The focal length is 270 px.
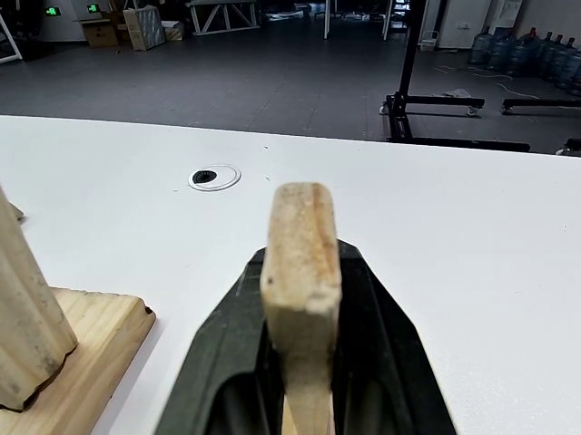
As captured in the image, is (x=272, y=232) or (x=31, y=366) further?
(x=31, y=366)

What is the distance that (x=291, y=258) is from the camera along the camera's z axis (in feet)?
0.191

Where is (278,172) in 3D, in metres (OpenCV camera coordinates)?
(-0.021, -0.061, 0.287)

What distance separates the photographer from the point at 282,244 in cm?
6.1

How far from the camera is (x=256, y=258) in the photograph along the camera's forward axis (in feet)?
0.264

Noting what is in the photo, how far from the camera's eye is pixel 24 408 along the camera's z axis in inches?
4.71

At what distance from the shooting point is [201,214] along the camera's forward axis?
24.4 cm

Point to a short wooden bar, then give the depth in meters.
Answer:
[301,264], 0.058 meters

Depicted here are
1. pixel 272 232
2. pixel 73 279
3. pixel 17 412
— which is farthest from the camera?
pixel 73 279

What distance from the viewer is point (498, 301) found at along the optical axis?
0.182m

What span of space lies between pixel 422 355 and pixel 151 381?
150 mm

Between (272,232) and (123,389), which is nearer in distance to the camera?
(272,232)

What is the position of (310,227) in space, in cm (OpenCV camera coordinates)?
(0.3, -0.1, 6.4)

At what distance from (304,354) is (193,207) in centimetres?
21.8

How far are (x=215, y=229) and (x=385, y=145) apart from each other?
218 millimetres

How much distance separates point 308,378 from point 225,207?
0.206 metres

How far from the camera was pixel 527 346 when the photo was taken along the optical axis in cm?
16.1

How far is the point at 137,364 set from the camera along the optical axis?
0.507 ft
